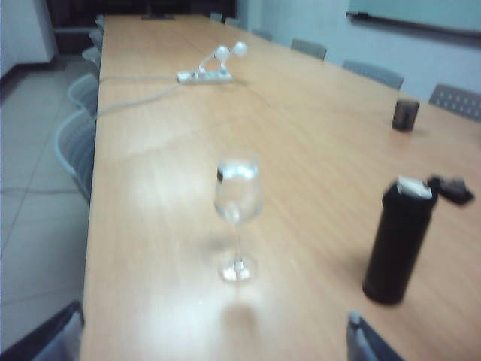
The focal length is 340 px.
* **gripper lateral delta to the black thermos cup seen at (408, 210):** right: 212 millimetres
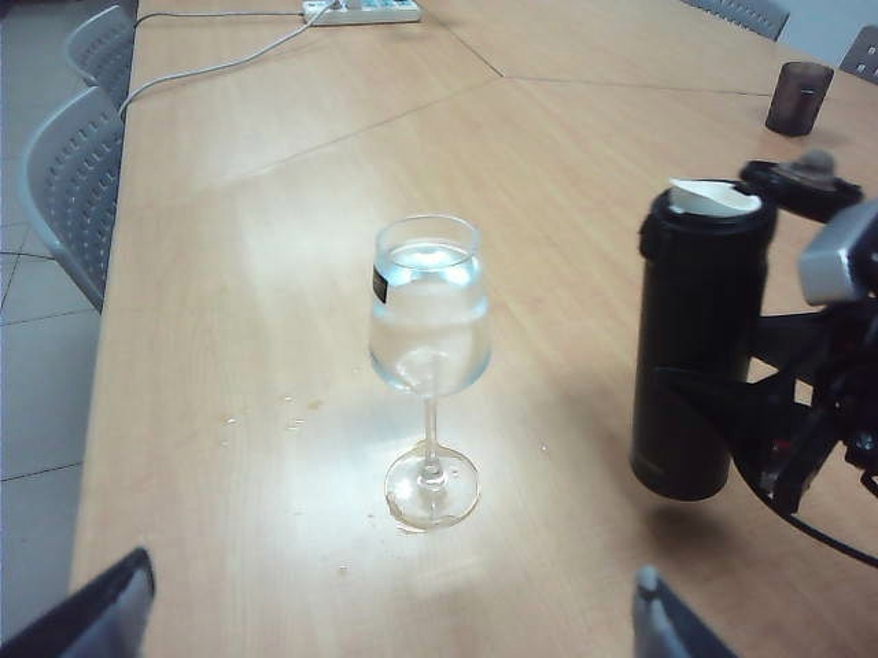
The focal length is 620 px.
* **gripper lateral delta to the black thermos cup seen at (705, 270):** right: 142 millimetres
